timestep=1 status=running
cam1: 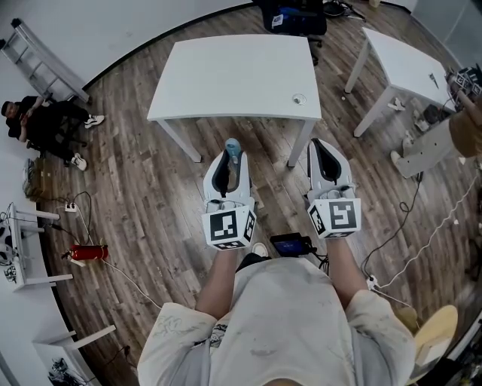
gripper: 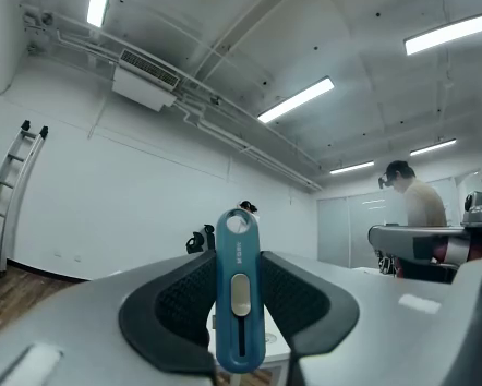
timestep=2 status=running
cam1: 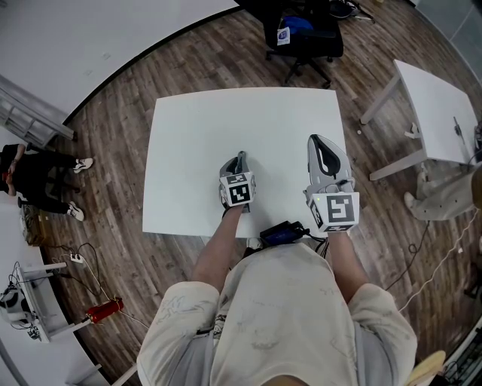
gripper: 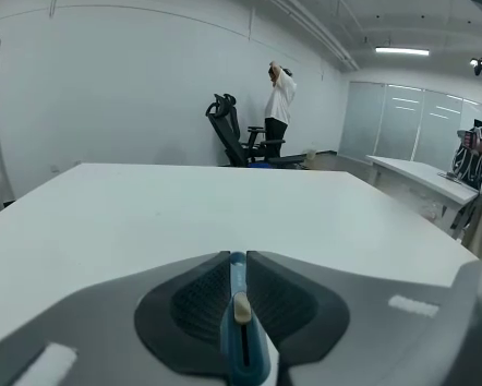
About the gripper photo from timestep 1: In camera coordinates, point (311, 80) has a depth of 28 feet.
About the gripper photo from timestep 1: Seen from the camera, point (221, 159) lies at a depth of 41 feet.
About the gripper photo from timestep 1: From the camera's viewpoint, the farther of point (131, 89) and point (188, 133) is point (188, 133).
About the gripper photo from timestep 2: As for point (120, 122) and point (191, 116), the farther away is point (191, 116).
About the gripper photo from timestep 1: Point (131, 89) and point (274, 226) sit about 48 feet from each other.
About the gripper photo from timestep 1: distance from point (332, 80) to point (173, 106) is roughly 34 feet
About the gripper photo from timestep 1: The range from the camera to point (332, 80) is 27 feet.
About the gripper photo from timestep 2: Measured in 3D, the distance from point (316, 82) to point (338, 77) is 13 feet.
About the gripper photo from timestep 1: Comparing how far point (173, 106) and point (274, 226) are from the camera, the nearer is point (173, 106).
